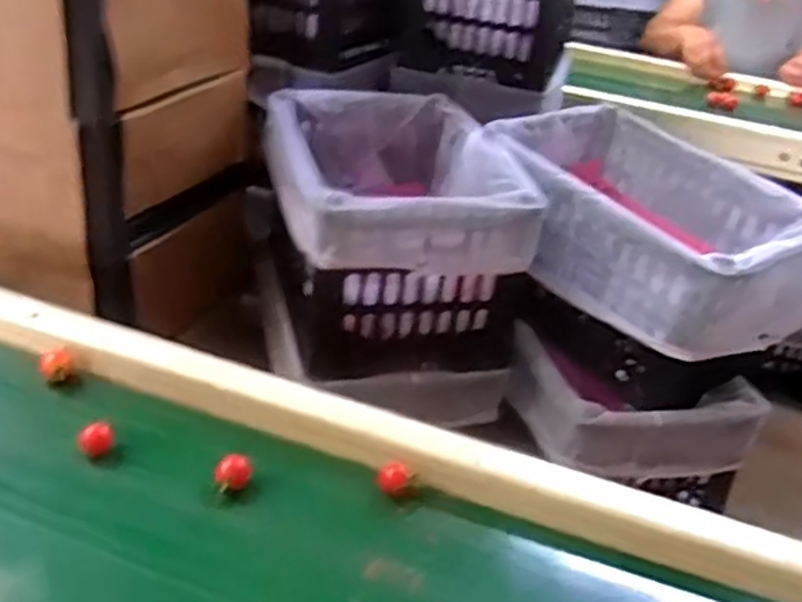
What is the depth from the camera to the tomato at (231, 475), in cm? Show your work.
Opposite edges: (233, 453), (233, 492)
Physical size parallel to the image plane ≈ 2.8 cm
Apparent size = 492 − 453 = 39 px
Focal length ≈ 830 px
Distance from the camera = focal length × physical size ÷ apparent size = 830 × 2.8 ÷ 39 = 59.6 cm
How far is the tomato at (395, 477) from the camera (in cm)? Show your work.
Opposite edges: (376, 478), (413, 478)
Physical size parallel to the image plane ≈ 2.7 cm
Apparent size = 413 − 376 = 37 px
Distance from the camera = focal length × physical size ÷ apparent size = 830 × 2.7 ÷ 37 = 60.6 cm
